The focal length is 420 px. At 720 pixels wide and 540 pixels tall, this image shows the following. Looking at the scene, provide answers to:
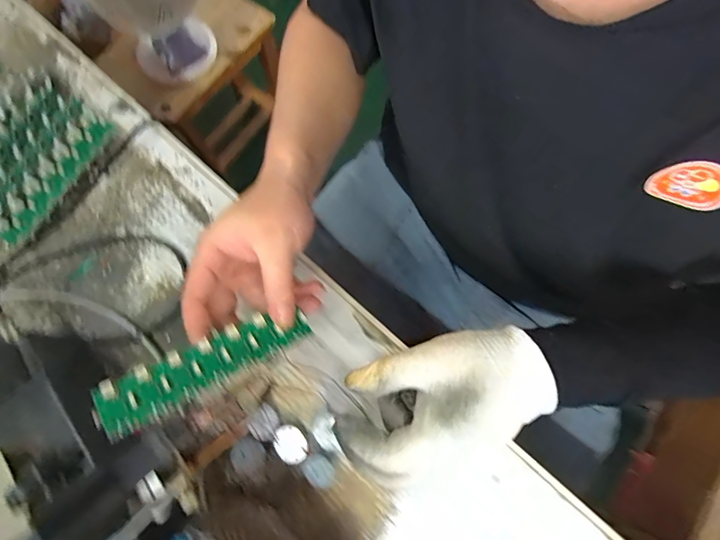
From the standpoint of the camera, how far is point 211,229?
0.303 metres

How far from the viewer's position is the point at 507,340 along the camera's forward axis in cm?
27.0

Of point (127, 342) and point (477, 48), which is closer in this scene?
point (477, 48)

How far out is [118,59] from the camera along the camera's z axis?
2.797 feet

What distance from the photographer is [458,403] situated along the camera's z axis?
9.65 inches

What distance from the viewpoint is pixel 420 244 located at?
469mm

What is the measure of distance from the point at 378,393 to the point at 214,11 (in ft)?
2.817

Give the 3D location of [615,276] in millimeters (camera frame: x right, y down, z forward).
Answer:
(203, 5, 333)

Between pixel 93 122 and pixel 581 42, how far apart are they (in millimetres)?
405

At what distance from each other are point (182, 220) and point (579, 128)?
32.5 cm

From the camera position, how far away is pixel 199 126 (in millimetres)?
1057

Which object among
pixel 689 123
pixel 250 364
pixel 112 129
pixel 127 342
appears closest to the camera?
pixel 689 123

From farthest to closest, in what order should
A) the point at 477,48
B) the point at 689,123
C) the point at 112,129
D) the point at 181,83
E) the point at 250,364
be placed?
the point at 181,83
the point at 112,129
the point at 250,364
the point at 477,48
the point at 689,123

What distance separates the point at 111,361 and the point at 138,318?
3.9cm

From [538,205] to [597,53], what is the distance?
12.7 cm

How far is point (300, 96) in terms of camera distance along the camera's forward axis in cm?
37.1

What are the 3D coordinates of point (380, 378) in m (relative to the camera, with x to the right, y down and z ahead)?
(0.013, 0.069, 0.267)

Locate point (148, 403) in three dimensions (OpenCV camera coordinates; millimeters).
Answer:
(-130, 82, 257)

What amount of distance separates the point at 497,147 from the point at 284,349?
0.215 meters

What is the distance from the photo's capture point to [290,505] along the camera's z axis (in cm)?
31.2

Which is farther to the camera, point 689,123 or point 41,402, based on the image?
point 41,402

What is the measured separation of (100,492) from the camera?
0.620 ft
